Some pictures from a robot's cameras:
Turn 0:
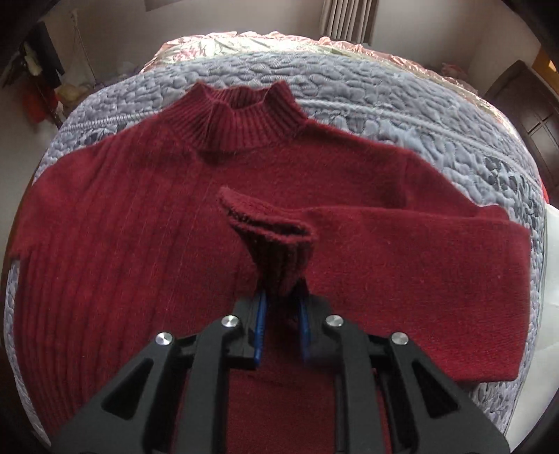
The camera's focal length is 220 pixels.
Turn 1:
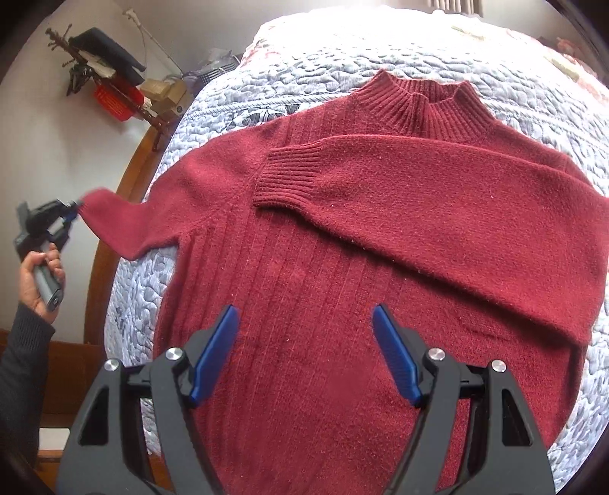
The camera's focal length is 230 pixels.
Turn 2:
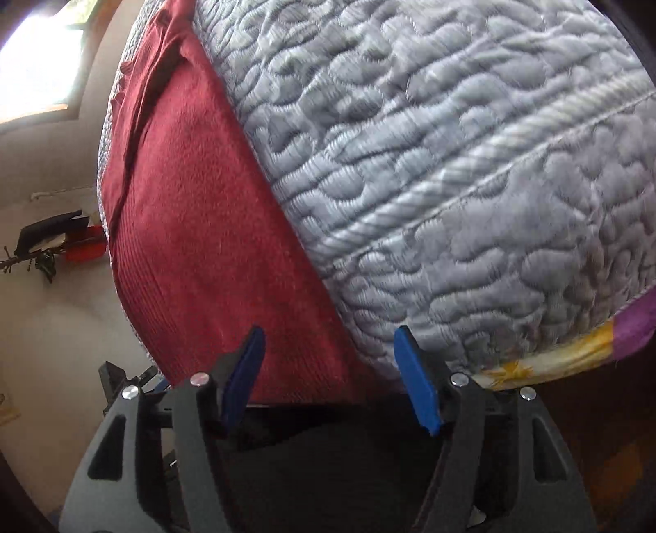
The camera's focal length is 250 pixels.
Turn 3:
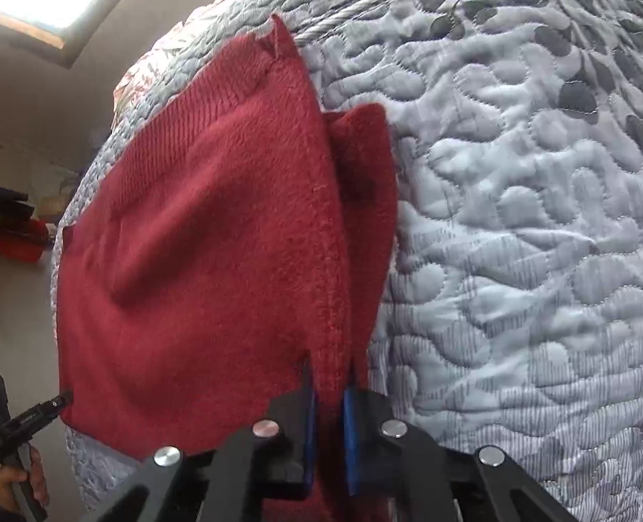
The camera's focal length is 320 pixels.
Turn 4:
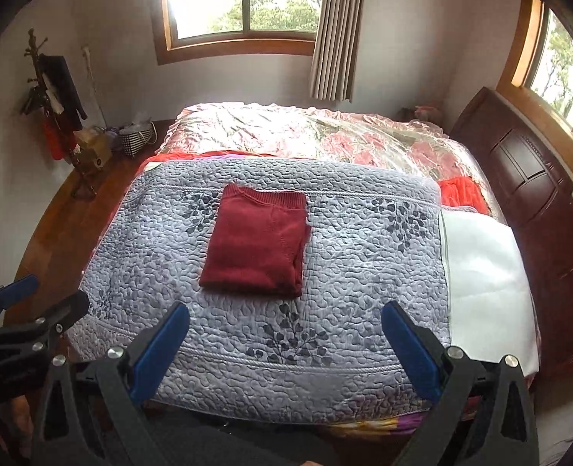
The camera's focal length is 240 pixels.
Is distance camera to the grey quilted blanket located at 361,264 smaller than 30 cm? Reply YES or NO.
NO
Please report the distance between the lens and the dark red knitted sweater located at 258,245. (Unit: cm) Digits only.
55.9
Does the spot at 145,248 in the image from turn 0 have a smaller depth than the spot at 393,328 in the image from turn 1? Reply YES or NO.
NO
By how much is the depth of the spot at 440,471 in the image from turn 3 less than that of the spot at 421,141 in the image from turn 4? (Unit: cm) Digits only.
115.2
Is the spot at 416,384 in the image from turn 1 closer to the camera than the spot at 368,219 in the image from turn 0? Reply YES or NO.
YES
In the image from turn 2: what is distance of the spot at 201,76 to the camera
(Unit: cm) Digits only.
14.6
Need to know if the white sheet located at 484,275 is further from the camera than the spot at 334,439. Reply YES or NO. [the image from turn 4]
YES
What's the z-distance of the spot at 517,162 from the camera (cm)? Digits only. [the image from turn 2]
8.3
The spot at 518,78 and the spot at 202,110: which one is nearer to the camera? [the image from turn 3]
spot at 518,78
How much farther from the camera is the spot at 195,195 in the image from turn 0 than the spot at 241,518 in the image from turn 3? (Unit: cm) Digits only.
11.1
